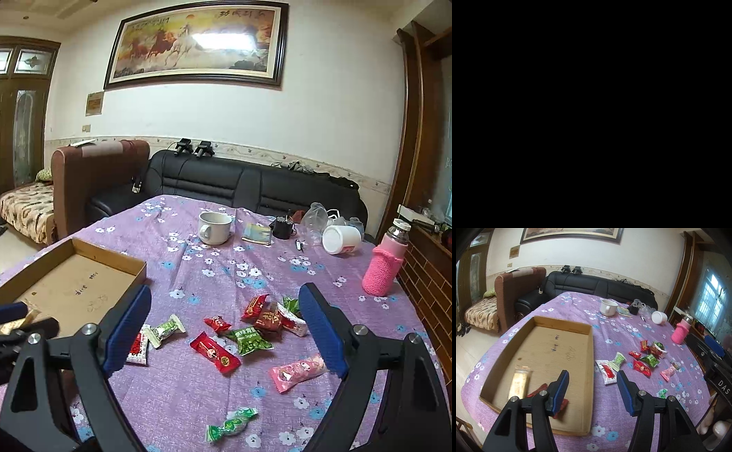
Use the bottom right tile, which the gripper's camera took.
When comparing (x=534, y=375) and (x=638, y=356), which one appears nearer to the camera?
(x=534, y=375)

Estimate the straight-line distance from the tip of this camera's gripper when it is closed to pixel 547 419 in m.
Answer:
0.084

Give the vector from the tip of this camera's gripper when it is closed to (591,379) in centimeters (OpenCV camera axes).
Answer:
(-0.3, 3.2, 6.3)

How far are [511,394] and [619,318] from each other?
0.510 meters

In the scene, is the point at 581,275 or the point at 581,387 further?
the point at 581,275

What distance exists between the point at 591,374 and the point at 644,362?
0.658 feet

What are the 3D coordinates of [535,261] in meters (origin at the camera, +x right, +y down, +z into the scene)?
(-1.061, -1.539, 1.293)

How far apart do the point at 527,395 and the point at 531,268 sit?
1714mm

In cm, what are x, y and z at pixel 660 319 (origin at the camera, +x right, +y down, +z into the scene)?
(43.0, -15.7, 56.5)

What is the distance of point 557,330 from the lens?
0.336 m

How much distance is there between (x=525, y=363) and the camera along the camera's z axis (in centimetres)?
21.3

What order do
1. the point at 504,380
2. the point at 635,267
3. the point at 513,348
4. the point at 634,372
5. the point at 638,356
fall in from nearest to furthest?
the point at 504,380 → the point at 513,348 → the point at 634,372 → the point at 638,356 → the point at 635,267

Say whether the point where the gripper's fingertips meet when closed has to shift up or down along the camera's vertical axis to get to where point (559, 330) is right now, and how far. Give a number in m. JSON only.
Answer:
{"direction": "up", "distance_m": 0.081}

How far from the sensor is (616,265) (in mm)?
1333

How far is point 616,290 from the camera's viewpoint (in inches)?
54.98

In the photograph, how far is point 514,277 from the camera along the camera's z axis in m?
0.802

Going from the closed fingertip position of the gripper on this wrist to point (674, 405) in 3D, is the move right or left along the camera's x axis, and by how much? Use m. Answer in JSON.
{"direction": "right", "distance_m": 0.060}

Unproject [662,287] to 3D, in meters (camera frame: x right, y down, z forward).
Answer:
(1.260, -1.044, 1.409)

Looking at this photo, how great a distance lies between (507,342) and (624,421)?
353 mm

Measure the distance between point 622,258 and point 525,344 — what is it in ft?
5.997

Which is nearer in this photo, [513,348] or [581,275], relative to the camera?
[513,348]

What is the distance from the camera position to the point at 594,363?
10.58 inches

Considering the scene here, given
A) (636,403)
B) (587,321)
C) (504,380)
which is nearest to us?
(636,403)

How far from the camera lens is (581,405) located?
177 millimetres

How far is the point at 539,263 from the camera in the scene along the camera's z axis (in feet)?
4.328

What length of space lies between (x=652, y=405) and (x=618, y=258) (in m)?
1.899

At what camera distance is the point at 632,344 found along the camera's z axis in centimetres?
36.8
